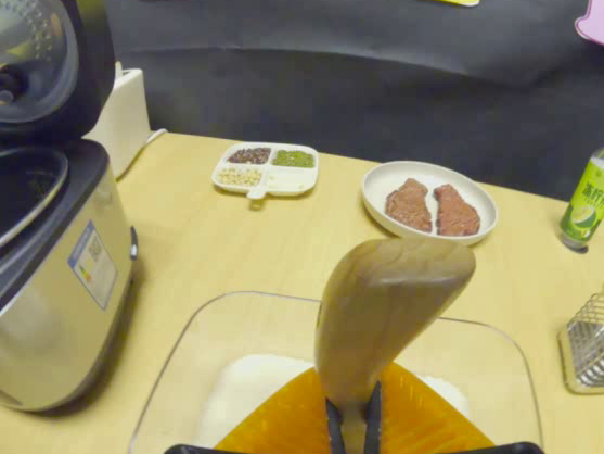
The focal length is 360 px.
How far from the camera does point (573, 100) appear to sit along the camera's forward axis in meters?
0.533

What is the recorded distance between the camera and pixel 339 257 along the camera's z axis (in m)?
0.401

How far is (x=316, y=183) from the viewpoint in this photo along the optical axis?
0.523 m

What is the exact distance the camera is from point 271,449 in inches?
3.10

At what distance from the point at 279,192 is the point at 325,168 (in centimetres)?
12.6

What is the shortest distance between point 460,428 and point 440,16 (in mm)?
739

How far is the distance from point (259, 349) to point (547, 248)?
0.424 metres

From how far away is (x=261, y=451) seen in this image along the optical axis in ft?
0.253

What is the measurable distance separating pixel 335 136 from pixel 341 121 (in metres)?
0.041

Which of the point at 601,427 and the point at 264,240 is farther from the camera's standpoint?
the point at 264,240

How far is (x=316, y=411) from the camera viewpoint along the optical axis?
10.1 cm

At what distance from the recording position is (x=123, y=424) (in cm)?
21.5

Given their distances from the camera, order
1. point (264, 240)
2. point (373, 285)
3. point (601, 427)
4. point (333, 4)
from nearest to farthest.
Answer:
point (373, 285) → point (601, 427) → point (264, 240) → point (333, 4)

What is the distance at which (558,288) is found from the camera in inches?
13.63

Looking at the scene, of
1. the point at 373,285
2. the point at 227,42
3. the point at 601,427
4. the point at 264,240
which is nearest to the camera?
the point at 373,285

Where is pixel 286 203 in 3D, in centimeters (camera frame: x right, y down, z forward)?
(-2.2, -3.7, 49.2)

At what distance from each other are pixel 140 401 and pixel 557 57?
90.8 centimetres

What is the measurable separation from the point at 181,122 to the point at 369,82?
17.62 inches

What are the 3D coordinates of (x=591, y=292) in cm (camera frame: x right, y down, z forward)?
(37.9, 10.2, 33.5)

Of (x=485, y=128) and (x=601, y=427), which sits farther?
(x=485, y=128)

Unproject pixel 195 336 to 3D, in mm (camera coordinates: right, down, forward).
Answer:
(-101, 114, 299)

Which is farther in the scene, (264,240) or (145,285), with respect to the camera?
(264,240)

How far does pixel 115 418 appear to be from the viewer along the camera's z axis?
21.8 cm
